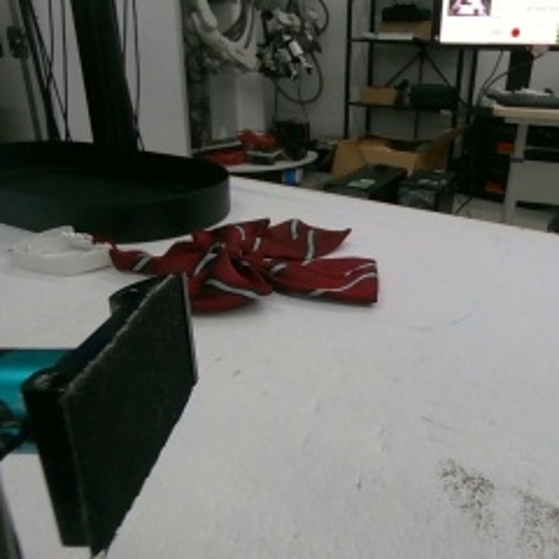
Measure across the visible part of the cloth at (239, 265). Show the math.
Actual size: about 14.6 cm
Endpoints: (127, 272), (358, 258)
Size in pixels = sqrt((358 - 127)^2 + (272 - 258)^2) = 231 px
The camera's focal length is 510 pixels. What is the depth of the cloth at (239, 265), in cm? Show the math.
Distance = focal length * actual size / size in pixels = 510 * 14.6 / 231 = 32.2 cm
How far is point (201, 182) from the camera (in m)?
0.480
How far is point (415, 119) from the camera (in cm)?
335.7
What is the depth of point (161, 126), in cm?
254.0
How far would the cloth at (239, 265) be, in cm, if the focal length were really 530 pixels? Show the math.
Distance = focal length * actual size / size in pixels = 530 * 14.6 / 231 = 33.5 cm
